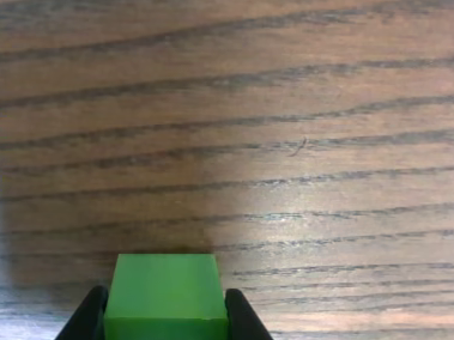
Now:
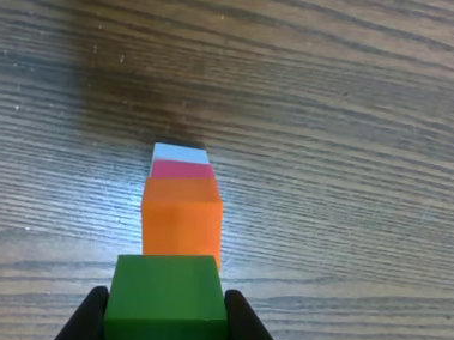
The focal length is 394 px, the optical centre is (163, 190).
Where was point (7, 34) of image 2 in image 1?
out of view
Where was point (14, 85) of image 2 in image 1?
out of view
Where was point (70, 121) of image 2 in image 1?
out of view
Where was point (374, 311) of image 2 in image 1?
out of view
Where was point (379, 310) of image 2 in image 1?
out of view
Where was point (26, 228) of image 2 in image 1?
out of view
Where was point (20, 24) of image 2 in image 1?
out of view
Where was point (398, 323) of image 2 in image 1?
out of view
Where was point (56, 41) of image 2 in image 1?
out of view
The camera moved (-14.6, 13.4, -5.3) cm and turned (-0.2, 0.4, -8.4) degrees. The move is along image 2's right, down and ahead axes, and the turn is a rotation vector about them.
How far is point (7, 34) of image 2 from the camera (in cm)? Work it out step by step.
Match in image 1: out of view, so can't triangulate
Depth by eye ≈ 18.1 cm
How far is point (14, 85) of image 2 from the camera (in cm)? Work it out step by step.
Match in image 1: out of view, so can't triangulate
Depth by eye ≈ 18.8 cm
